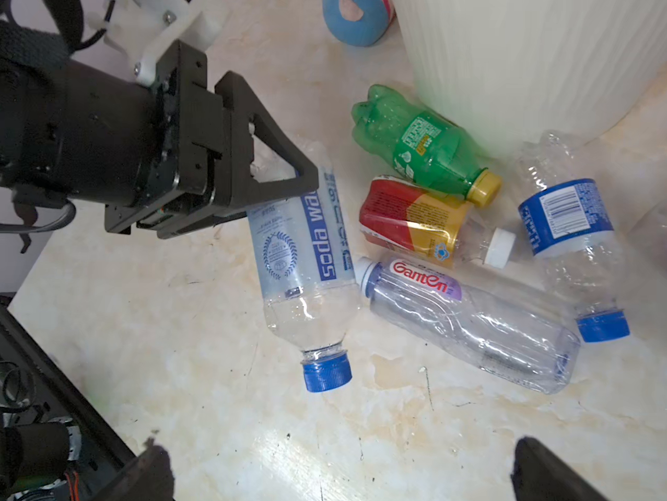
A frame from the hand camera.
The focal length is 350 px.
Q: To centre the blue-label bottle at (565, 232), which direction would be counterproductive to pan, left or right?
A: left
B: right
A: A
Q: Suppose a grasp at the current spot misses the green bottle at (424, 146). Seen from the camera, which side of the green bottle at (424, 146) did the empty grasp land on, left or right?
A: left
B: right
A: A
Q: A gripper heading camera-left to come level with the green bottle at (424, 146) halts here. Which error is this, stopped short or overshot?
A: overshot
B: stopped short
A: A
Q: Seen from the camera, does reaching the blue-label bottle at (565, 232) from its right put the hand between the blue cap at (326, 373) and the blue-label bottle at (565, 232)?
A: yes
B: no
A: B
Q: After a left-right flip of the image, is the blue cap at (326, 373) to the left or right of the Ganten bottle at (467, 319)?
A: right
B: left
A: A
